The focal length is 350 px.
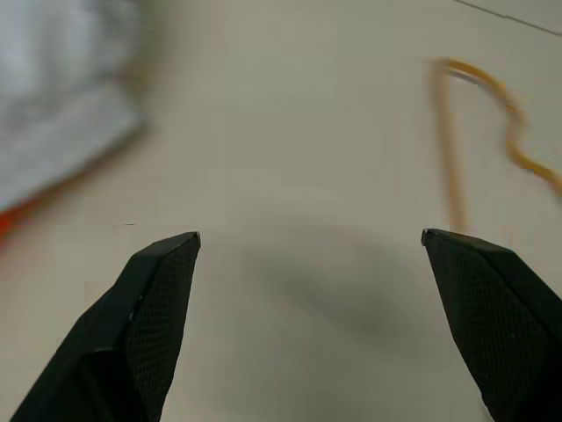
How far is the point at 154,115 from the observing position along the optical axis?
7.02 inches

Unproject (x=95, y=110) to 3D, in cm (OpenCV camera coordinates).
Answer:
(-8.6, -4.8, 16.3)

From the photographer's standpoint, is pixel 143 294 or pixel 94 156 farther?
pixel 94 156

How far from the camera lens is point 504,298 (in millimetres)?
66

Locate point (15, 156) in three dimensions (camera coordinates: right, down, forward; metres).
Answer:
(-0.117, -0.024, 0.153)

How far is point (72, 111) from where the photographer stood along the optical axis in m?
0.161

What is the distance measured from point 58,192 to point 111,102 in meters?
0.050

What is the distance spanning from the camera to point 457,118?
8.10 inches

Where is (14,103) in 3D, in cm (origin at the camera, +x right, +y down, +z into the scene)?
(-12.0, -4.9, 15.6)

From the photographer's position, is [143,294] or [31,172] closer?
[143,294]

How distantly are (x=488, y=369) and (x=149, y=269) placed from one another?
72mm

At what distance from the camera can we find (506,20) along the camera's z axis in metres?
0.240

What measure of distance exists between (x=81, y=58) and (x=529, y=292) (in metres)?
0.192

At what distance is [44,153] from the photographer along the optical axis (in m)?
0.155

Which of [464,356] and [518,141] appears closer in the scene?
[464,356]

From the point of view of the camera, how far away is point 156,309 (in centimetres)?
6.9

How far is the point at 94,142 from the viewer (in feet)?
0.529

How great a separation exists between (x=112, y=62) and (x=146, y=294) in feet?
0.472

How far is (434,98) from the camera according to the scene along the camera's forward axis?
20.9 cm

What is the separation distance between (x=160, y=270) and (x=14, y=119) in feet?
0.450

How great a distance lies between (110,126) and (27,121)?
1.37 inches
